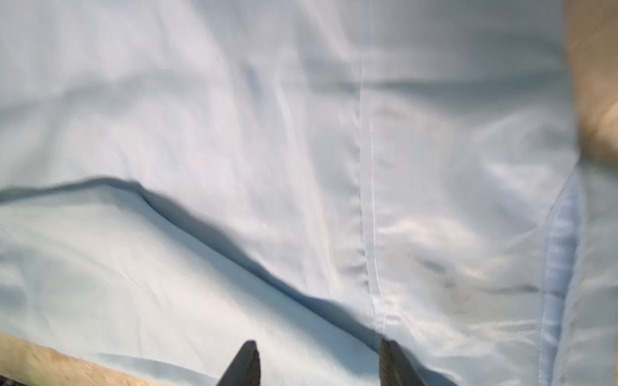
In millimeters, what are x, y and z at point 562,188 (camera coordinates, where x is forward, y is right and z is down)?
(164, 136, -2)

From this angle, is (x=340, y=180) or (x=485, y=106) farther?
(x=340, y=180)

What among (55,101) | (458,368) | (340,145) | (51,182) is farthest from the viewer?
(51,182)

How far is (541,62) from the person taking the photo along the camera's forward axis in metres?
0.150

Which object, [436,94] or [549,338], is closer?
[436,94]

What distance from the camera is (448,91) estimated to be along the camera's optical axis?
166 mm

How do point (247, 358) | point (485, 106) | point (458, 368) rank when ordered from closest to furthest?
point (247, 358)
point (485, 106)
point (458, 368)

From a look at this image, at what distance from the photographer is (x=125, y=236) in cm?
27.1

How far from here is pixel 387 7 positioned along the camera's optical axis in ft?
0.533

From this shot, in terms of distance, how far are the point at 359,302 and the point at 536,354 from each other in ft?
0.371

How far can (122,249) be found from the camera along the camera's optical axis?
0.278 metres

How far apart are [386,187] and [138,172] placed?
188 mm

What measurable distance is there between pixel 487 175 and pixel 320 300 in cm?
13.6

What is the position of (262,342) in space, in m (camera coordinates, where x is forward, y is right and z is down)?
(0.252, -0.036, 0.110)

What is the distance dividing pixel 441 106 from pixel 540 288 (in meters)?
0.117

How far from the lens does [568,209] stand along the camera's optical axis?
166 mm

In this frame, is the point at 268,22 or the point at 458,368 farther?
the point at 458,368

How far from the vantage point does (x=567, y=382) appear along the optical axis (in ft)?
0.645

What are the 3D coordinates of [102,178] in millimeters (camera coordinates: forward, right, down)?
(260, -169, -12)

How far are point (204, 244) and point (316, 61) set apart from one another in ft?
0.499

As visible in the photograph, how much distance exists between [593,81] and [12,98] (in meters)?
0.404

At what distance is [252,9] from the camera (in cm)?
18.3

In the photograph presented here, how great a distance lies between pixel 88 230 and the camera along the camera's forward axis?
283 mm
